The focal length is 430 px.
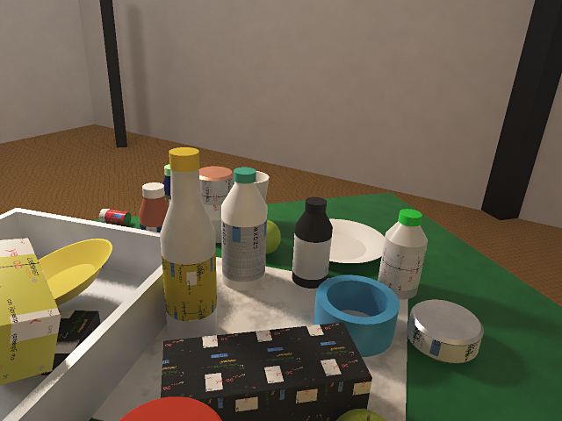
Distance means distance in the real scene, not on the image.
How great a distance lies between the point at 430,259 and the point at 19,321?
23.54 inches

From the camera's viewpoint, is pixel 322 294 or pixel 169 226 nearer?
pixel 169 226

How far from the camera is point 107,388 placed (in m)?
0.434

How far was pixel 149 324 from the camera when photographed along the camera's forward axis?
1.641 ft

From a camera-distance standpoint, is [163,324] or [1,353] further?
[163,324]

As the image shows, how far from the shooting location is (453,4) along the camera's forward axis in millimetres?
2319

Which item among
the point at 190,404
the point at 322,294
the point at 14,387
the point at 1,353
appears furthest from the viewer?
the point at 322,294

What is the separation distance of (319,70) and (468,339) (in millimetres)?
2561

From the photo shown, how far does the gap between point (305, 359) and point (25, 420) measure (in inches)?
9.08

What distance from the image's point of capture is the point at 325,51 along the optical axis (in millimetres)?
2755

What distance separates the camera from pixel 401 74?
257.1 centimetres

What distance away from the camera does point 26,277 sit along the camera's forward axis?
1.349 ft

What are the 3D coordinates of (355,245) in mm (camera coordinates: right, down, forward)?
(130, 61, 753)

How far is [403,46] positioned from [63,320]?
8.171ft

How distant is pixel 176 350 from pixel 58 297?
16.6 centimetres

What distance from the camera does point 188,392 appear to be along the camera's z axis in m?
0.359

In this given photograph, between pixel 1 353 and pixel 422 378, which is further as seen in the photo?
pixel 422 378

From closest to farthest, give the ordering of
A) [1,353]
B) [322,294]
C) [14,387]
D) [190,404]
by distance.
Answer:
1. [190,404]
2. [1,353]
3. [14,387]
4. [322,294]

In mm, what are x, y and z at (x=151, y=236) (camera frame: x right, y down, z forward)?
(-180, 36, 599)

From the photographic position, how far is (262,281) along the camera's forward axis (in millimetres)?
630

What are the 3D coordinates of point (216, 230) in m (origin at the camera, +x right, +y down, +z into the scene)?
(-0.109, 0.033, 0.725)

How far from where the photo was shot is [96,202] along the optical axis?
96.73 inches

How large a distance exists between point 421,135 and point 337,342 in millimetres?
2426
